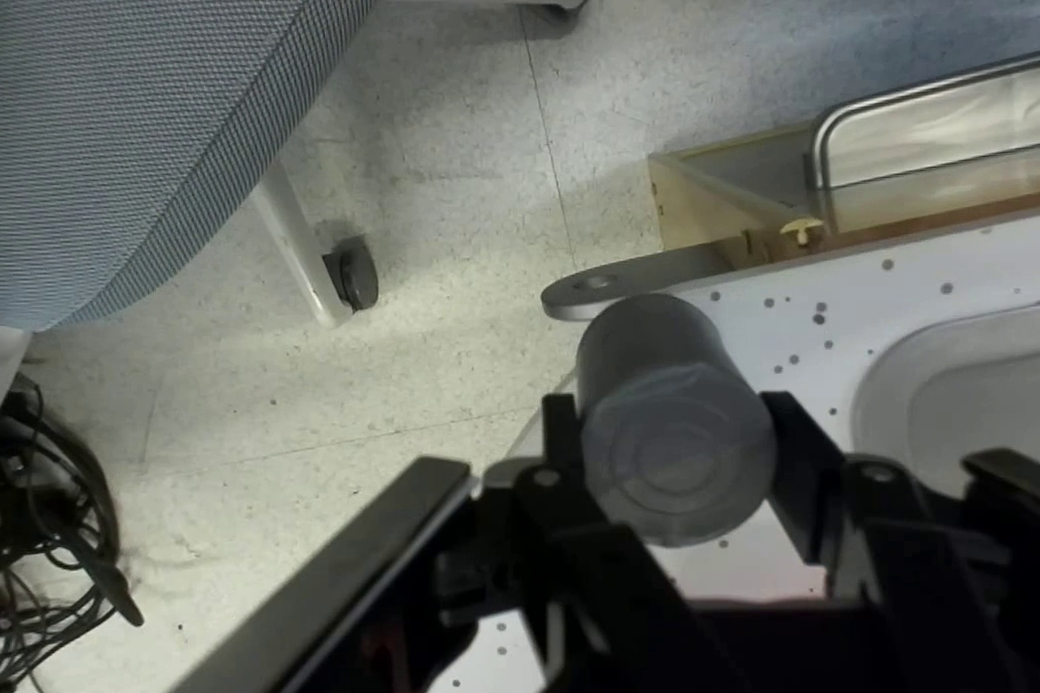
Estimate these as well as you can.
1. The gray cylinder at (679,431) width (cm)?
About 3.6 cm across.
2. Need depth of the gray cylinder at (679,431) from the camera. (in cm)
Its depth is about 14.5 cm.
